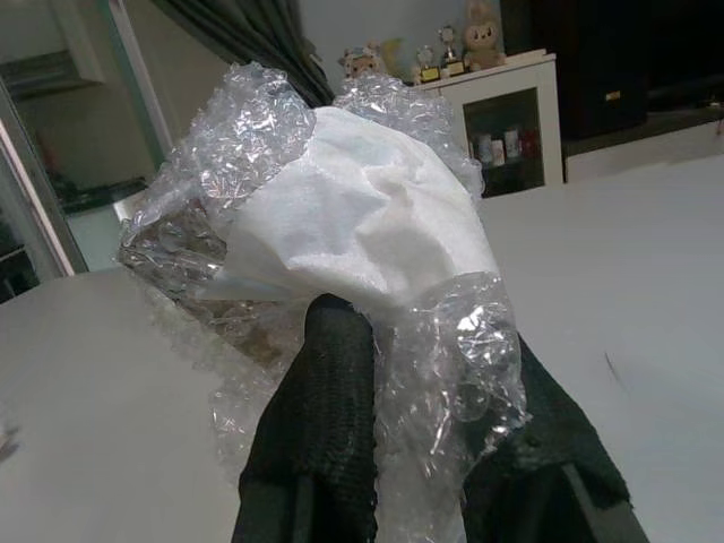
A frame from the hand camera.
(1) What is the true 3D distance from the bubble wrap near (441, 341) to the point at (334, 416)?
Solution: 20mm.
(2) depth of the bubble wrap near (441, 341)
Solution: 70mm.
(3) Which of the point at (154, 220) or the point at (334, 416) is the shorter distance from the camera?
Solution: The point at (334, 416).
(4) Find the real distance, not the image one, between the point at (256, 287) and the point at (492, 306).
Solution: 54mm.
